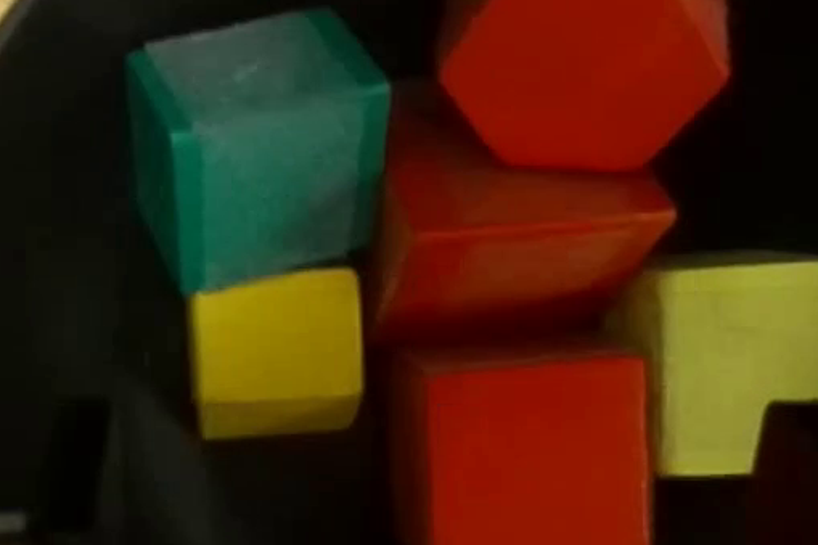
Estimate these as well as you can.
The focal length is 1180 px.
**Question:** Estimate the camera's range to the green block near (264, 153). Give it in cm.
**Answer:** 17 cm

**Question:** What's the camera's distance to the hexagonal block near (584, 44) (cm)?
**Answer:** 16 cm

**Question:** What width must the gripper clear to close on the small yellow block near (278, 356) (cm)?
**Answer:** 3 cm

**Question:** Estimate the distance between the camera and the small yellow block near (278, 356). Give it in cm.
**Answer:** 19 cm

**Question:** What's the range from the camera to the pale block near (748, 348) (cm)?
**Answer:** 18 cm

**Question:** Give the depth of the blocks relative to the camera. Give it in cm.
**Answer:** 18 cm

